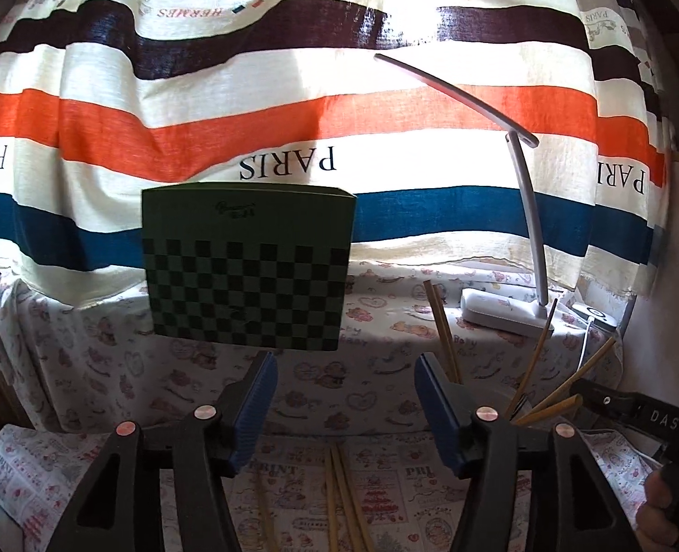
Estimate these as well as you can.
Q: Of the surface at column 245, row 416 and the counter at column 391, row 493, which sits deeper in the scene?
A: the counter at column 391, row 493
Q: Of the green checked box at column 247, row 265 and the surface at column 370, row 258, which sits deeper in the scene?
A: the surface at column 370, row 258
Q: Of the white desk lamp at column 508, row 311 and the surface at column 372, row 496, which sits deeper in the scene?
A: the white desk lamp at column 508, row 311
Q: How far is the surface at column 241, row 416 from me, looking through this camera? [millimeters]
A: about 73 mm
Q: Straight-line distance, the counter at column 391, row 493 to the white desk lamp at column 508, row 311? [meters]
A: about 0.254 m
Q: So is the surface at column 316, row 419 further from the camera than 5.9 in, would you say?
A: yes
